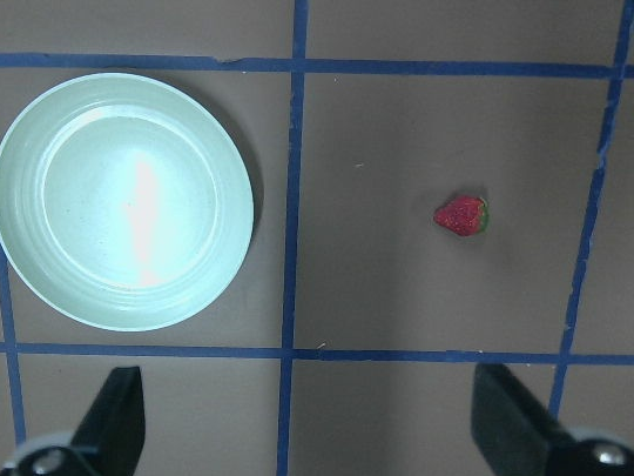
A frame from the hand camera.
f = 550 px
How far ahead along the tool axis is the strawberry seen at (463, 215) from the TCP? approx. 0.262 meters
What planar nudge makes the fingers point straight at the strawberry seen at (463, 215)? right: 0.129 meters, up: 0.006 meters
